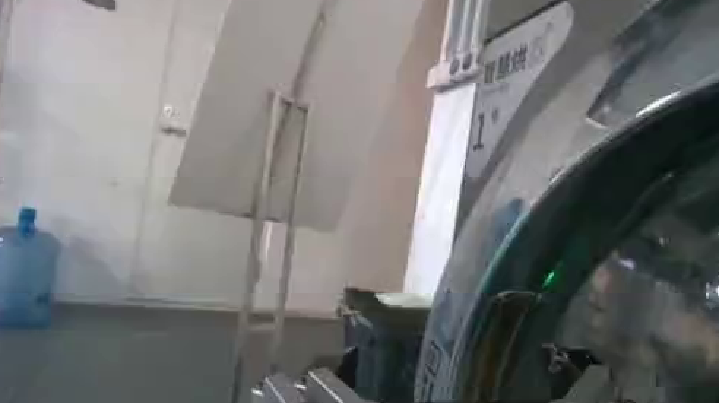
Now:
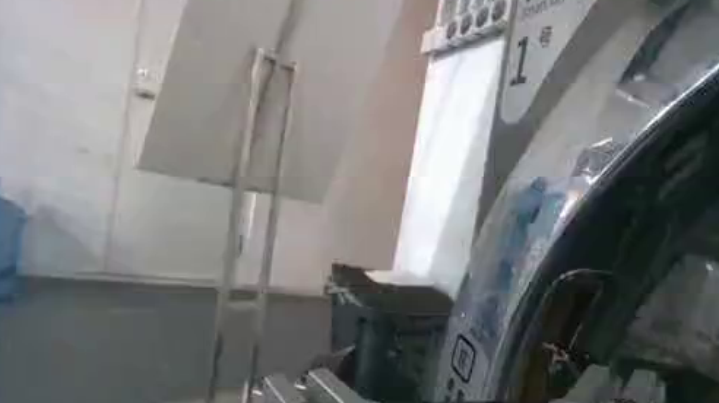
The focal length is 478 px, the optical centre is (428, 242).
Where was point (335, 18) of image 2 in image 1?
[346, 62]
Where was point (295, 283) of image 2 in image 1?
[311, 307]
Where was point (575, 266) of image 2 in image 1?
[506, 288]
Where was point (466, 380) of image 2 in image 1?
[437, 375]
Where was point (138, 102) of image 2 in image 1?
[163, 137]
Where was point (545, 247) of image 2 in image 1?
[484, 275]
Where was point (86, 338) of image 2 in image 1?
[116, 360]
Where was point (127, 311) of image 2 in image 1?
[152, 335]
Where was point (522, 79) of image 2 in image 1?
[481, 146]
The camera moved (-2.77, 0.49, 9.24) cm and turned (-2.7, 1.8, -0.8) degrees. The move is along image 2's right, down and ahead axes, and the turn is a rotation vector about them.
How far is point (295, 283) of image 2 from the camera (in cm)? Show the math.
Same point in image 1: (311, 307)
Lens distortion: small
Corrected for the turn = (311, 307) rotated by (2.7, -1.8, 0.8) degrees = (295, 283)
Disparity in x = 295 - 295 = 0 px, too small to triangulate
Depth: about 299.0 cm
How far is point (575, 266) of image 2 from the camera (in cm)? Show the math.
Same point in image 1: (506, 288)
Lens distortion: small
Corrected for the turn = (506, 288) rotated by (2.7, -1.8, 0.8) degrees = (490, 266)
Disparity in x = 490 - 575 = -85 px
Pixels from centre = 490 - 428 = 62 px
Depth = (focal length * move right - pixels from centre * move ahead) / disparity = (478 * (-2.77) - 62 * 9.24) / (-85) = (-1324.06 - 572.88) / (-85) = -1896.94 / (-85) = 22.3 cm
